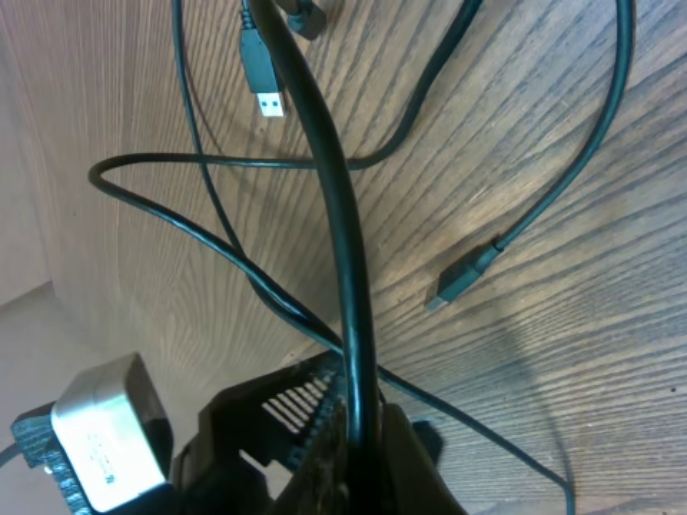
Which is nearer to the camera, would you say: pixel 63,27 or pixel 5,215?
pixel 63,27
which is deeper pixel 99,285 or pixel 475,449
pixel 99,285
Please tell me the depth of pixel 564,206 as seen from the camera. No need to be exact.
16 centimeters
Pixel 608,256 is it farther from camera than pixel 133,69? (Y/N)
N
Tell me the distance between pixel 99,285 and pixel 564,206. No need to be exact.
65 centimeters
